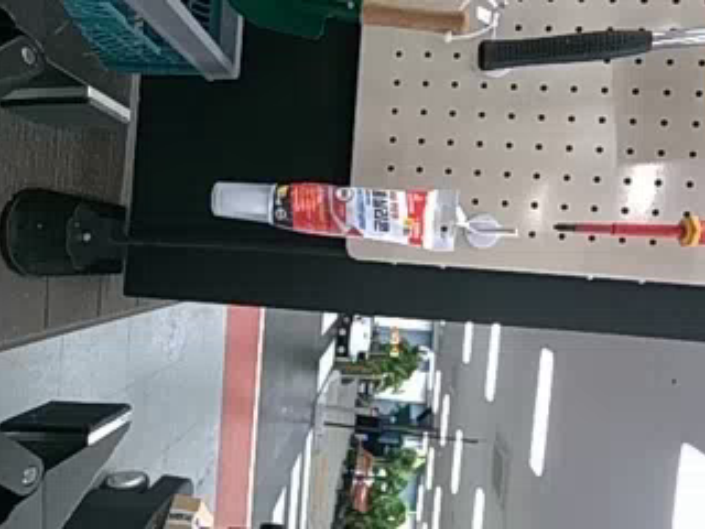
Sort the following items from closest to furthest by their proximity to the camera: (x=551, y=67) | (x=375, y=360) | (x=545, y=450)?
1. (x=551, y=67)
2. (x=545, y=450)
3. (x=375, y=360)

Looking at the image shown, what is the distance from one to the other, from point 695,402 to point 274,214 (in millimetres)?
2883

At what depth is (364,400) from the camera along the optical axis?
411.8cm

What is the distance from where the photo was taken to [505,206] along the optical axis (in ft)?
1.597

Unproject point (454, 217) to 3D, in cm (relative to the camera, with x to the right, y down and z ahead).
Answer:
(8.6, -4.0, 40.7)

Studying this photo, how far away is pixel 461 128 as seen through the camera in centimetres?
48.2

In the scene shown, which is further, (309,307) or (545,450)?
(545,450)

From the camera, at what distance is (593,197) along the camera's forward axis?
473mm

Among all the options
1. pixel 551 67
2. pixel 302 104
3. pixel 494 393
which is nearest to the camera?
pixel 551 67

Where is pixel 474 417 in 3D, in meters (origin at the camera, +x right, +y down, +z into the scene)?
(0.931, 1.172, 3.670)

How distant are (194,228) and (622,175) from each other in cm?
45.4

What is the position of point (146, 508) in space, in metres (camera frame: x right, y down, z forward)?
(-0.705, 0.833, 1.615)

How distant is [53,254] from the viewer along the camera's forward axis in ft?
1.423

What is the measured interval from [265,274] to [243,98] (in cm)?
20.0

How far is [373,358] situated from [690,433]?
2244mm

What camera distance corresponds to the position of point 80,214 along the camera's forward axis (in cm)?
46.5

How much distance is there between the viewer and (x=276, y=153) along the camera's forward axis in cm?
53.2

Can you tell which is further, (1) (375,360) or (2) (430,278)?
(1) (375,360)

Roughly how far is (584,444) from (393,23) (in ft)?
10.315

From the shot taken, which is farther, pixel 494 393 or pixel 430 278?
pixel 494 393

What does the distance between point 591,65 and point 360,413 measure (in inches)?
158.09

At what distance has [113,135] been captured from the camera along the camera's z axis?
526mm

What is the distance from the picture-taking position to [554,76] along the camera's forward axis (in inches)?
18.60
